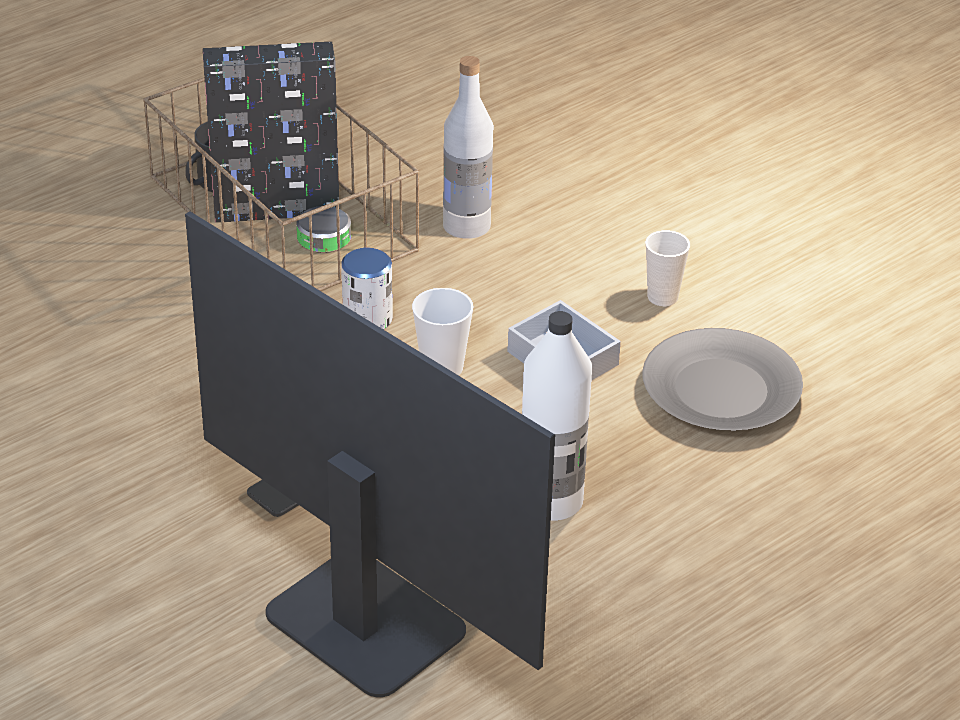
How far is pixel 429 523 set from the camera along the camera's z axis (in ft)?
8.180

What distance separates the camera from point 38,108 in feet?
11.912

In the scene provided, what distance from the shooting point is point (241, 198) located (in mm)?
3360

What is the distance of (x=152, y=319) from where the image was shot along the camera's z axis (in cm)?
319.0

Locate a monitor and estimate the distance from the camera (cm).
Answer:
(373,471), 252.3 cm

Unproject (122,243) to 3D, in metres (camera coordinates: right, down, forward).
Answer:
(-0.558, -0.182, 3.336)

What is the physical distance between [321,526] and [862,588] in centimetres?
71.7

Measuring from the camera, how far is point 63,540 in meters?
2.822

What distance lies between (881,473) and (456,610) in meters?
0.728

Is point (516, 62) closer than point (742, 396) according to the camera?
No

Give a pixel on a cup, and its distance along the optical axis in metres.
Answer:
[665, 266], 3.180 metres

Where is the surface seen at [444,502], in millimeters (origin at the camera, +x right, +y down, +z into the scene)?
(-41, 163, 2450)

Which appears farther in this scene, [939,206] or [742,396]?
[939,206]

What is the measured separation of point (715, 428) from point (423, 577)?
1.987ft

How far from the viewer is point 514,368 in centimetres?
311.6

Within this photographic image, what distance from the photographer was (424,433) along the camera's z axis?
2.412 meters

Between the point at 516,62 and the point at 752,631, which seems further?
the point at 516,62

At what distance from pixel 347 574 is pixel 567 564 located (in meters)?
0.329

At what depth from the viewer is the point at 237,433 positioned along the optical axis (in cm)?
271.0
